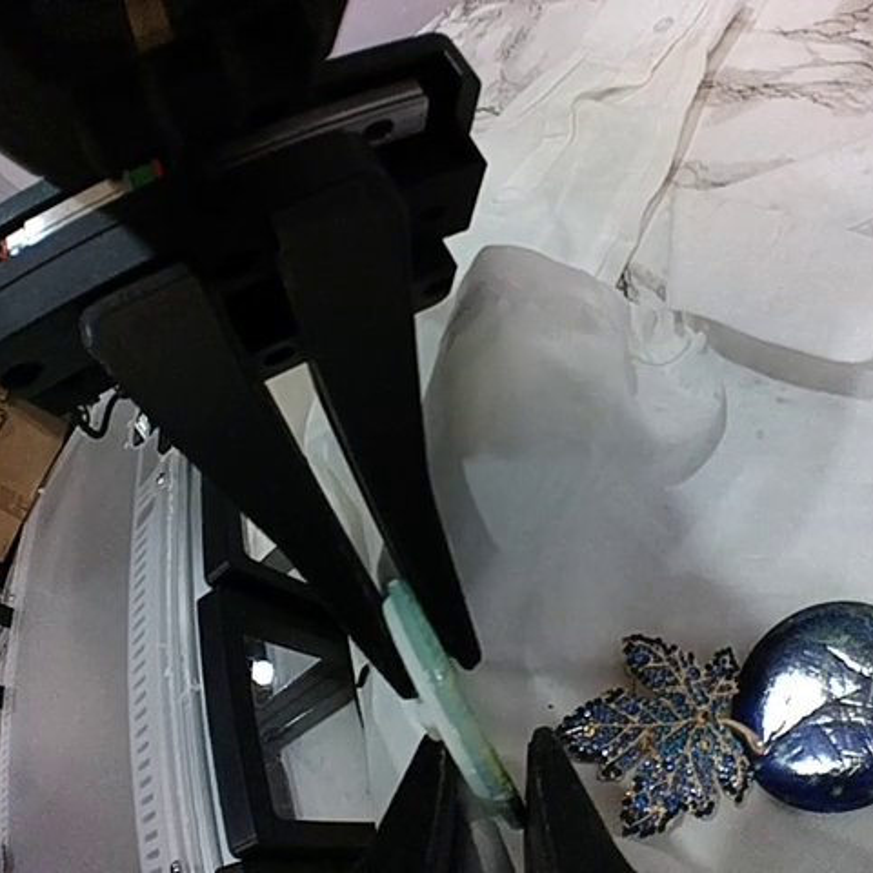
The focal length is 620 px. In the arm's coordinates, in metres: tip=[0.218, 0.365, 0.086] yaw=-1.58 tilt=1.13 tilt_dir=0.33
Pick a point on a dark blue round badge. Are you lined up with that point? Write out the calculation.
Dark blue round badge: at (839, 682)
Where the gripper would land, going straight down: (627, 759)
Error right in the image ≈ 0.053 m
Error up in the image ≈ 0.007 m
Image right, in the arm's axes = (cos(yaw), sin(yaw)) = (cos(-1.58), sin(-1.58)) = (-0.009, -1.000)
Image up, in the arm's axes = (-sin(yaw), cos(yaw)) = (1.000, -0.009)
Move = error right × image right + error up × image up = 0.053 × (-0.009, -1.000) + 0.007 × (1.000, -0.009) = (0.007, -0.053) m
Target = tip + move = (0.218, 0.365) + (0.007, -0.053) = (0.225, 0.312) m
Distance to move = √(0.007² + (-0.053)²) = 0.053 m
Lined up (within 0.02 m)? 0.053 ≥ 0.02, so no
